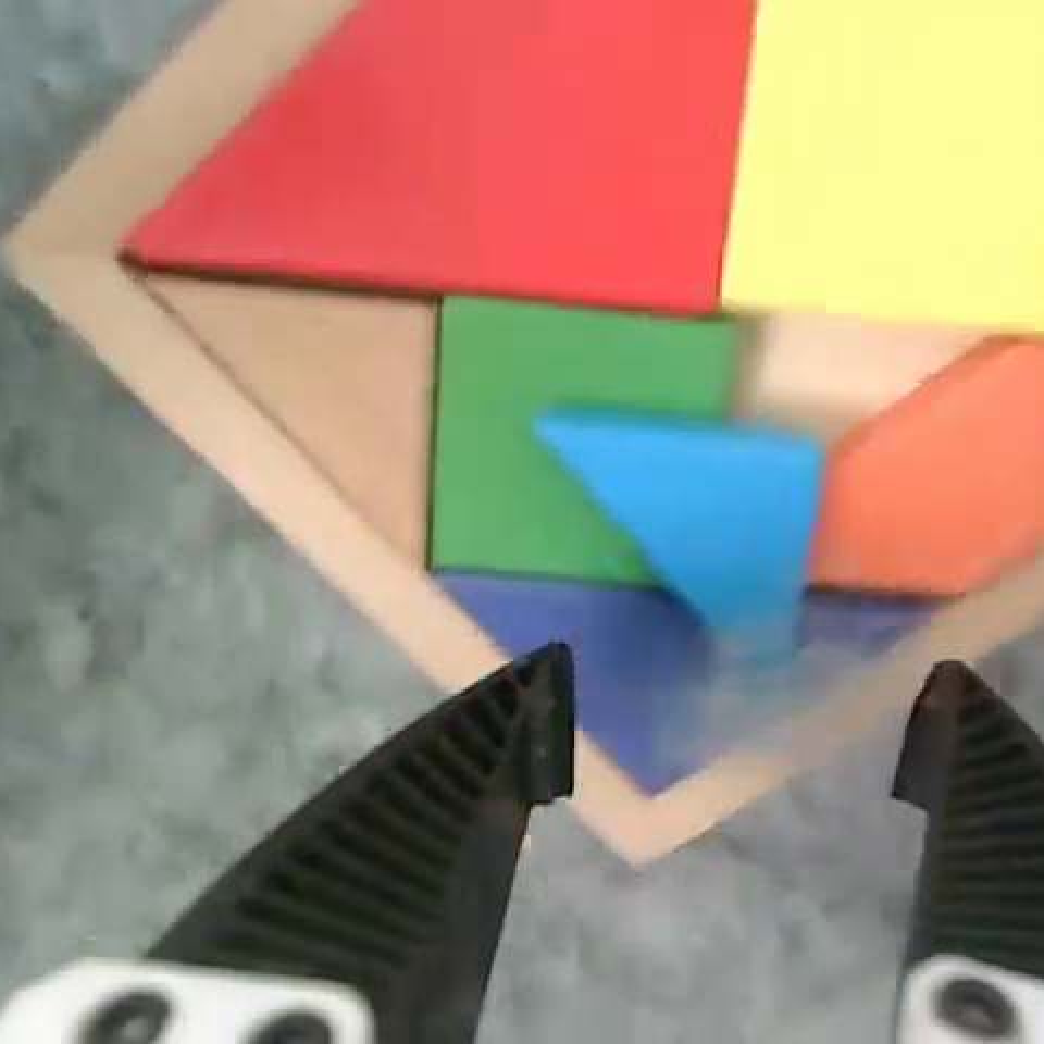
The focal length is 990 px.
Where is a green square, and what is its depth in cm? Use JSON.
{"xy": [514, 512], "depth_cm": 13.4}
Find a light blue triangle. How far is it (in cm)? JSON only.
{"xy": [716, 501], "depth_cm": 13.0}
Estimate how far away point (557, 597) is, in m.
0.14
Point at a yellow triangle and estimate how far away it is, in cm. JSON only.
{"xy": [958, 162], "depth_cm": 11.6}
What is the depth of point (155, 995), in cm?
7.2
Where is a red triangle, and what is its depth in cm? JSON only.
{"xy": [479, 146], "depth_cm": 11.4}
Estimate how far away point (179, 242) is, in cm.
12.0
